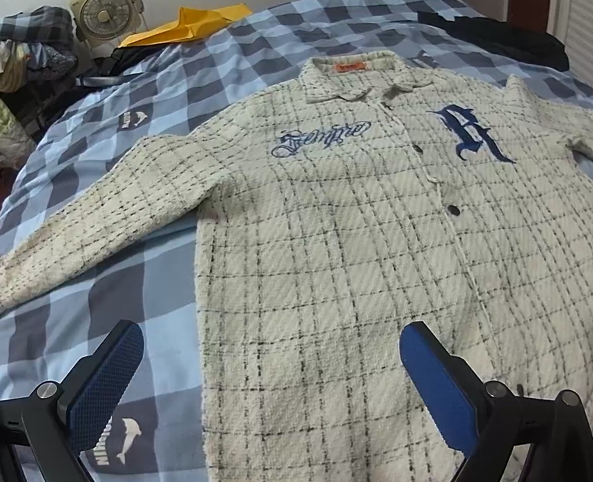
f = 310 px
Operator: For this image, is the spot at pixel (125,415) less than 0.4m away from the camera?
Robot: Yes.
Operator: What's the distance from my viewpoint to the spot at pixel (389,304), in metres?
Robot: 0.24m.
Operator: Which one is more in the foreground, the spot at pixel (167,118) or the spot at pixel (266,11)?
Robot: The spot at pixel (167,118).
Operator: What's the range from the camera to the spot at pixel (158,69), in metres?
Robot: 0.66m.
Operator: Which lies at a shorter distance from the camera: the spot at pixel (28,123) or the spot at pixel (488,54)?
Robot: The spot at pixel (488,54).
